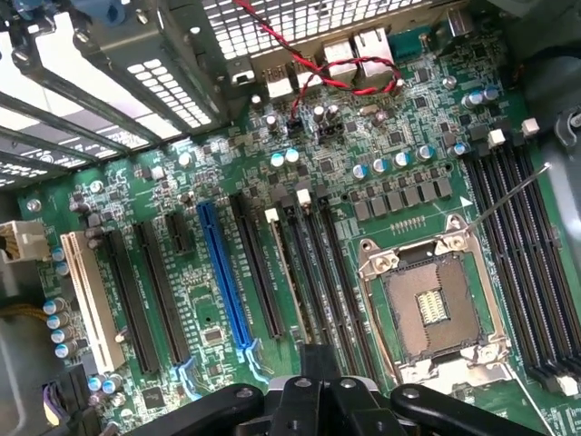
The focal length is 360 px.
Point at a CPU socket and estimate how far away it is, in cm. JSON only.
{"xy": [431, 310], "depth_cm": 22.0}
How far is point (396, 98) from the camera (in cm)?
22.1
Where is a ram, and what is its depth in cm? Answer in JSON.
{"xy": [288, 273], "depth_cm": 21.7}
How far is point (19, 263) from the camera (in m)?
0.22
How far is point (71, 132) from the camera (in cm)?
16.9
